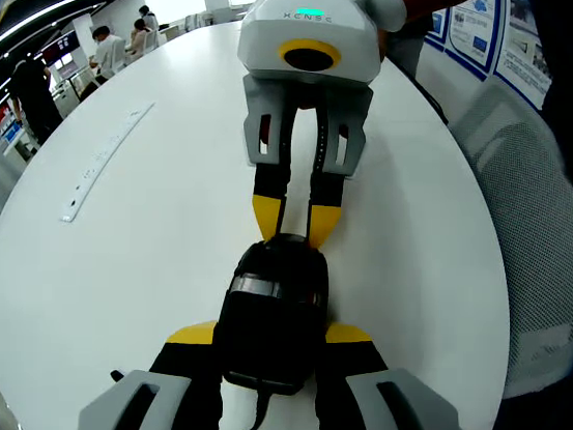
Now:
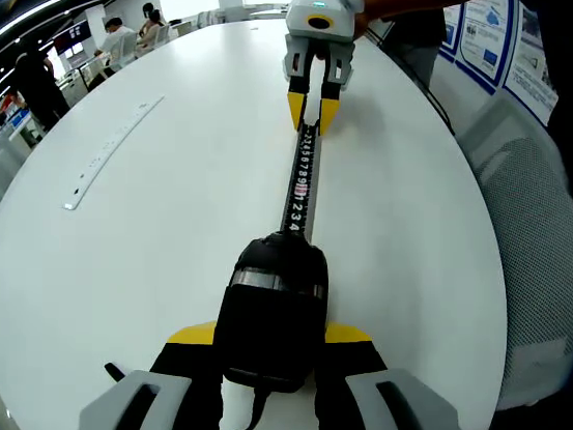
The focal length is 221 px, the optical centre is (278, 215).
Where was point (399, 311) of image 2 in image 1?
[400, 308]
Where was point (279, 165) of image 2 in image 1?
hidden
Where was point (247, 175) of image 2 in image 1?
[241, 179]
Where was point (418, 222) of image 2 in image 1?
[415, 217]
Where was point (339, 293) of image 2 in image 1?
[340, 293]
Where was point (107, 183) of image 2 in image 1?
[102, 195]
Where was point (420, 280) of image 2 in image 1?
[420, 276]
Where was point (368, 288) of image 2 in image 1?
[368, 287]
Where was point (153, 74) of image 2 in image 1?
[143, 80]
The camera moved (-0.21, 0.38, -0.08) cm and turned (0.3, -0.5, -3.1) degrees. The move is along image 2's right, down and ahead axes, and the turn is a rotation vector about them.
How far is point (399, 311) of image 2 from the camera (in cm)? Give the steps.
Same point in image 1: (400, 308)
Lens distortion: too large to triangulate
Depth ≈ 15.0 cm
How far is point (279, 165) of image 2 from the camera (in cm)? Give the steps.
Same point in image 1: hidden, so can't triangulate
Depth ≈ 24.0 cm
